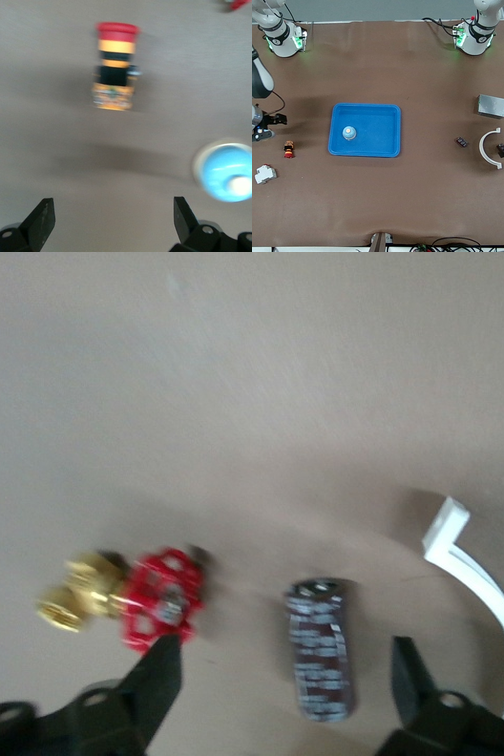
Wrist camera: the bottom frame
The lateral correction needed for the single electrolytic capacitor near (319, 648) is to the right.
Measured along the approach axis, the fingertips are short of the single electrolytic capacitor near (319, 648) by 0.015 meters.
